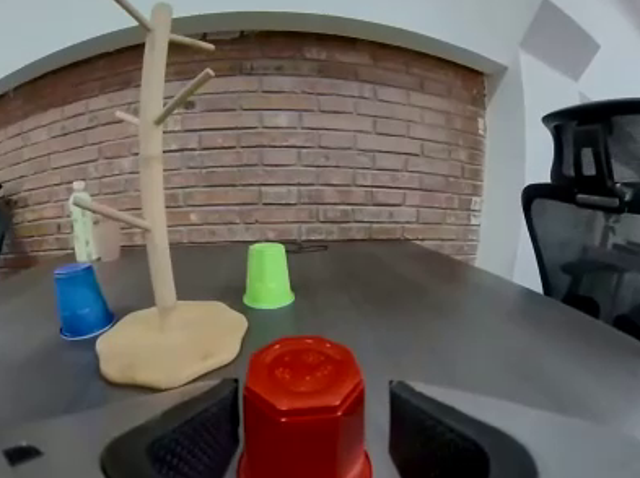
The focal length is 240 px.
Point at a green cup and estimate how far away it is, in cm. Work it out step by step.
Pixel: (269, 291)
Edge pixels: (246, 275), (287, 275)
Size in pixels = 287 - 246 = 41 px
True size ~ 5.5 cm
Distance from the camera = focal length * true size / size in pixels = 240 * 5.5 / 41 = 32.2 cm
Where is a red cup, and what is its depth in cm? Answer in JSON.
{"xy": [305, 473], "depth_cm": 7.4}
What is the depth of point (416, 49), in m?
0.63
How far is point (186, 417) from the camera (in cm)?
6.1
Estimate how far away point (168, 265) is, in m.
0.22
